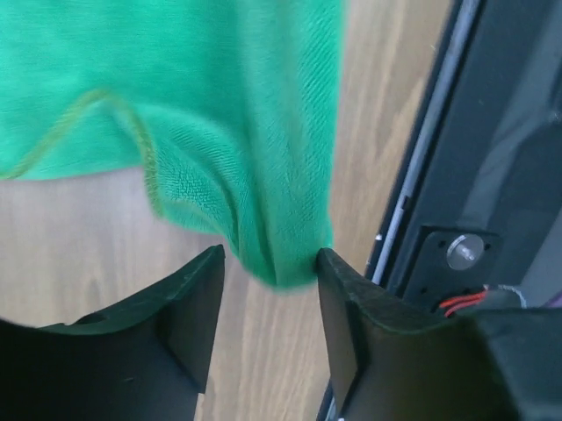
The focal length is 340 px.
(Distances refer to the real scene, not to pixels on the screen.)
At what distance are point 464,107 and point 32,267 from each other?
0.892 feet

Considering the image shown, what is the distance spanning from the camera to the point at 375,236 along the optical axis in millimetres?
236

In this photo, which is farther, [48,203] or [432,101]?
[432,101]

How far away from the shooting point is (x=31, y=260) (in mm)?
191

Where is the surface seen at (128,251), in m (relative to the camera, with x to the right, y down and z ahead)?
(-0.091, 0.021, 0.201)

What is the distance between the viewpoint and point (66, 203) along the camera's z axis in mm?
182

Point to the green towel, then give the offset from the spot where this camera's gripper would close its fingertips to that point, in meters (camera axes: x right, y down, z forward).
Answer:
(176, 105), offset (-0.048, -0.071, 0.022)

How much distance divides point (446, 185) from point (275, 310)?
0.146 m

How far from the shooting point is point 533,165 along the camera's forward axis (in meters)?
0.237

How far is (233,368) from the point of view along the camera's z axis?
0.850ft

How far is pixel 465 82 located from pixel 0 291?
29.8 cm

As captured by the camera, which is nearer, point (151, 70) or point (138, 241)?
point (151, 70)

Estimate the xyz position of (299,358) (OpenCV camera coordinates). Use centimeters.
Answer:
(1.2, 11.3, 27.0)

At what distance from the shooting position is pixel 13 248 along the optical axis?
0.611 ft

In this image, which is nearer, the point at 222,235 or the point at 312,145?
the point at 312,145

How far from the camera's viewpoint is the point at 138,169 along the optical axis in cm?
18.3

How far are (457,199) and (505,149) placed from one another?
1.72 inches

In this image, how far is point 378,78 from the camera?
0.191 metres
